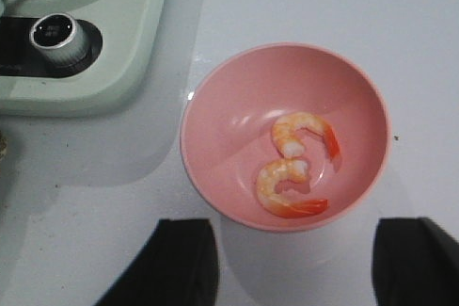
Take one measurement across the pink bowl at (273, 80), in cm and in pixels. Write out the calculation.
Actual size ≈ 13.2 cm
Edges: (214, 206), (354, 66)
Size in the image = √((354 - 214)² + (206 - 66)²) = 198 px
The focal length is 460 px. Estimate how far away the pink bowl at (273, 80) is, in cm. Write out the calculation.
Distance from the camera = focal length · actual size / size in the image = 460 · 13.2 / 198 = 30.7 cm
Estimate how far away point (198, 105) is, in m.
0.31
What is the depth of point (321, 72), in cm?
33.1
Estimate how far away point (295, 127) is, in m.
0.34
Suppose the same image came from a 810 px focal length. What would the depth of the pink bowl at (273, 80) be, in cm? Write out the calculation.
Distance from the camera = focal length · actual size / size in the image = 810 · 13.2 / 198 = 54.0 cm
